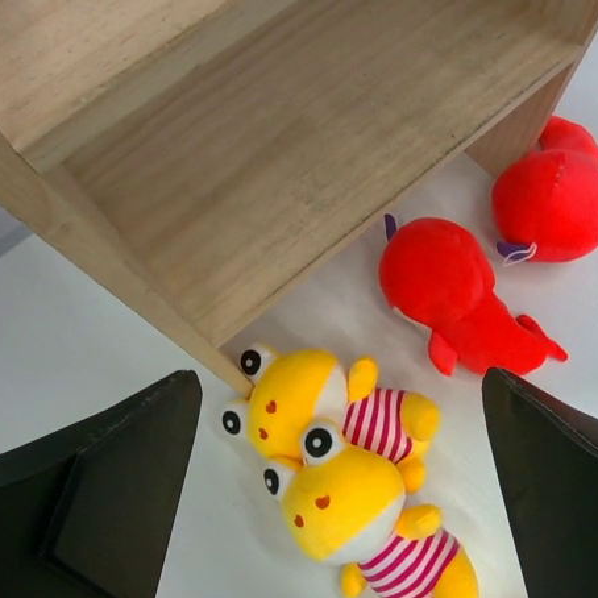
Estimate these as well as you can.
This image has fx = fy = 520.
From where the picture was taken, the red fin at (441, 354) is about 49.0 centimeters away.
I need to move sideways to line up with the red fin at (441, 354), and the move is 9.7 centimeters right.
